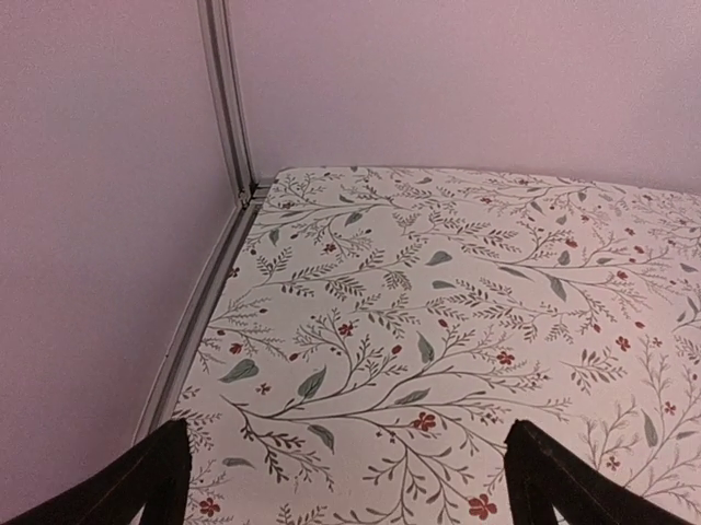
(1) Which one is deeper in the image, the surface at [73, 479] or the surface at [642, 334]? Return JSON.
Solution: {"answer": "surface at [642, 334]"}
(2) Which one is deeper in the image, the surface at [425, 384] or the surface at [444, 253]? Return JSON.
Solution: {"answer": "surface at [444, 253]"}
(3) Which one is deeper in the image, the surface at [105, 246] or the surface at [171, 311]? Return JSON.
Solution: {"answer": "surface at [171, 311]"}
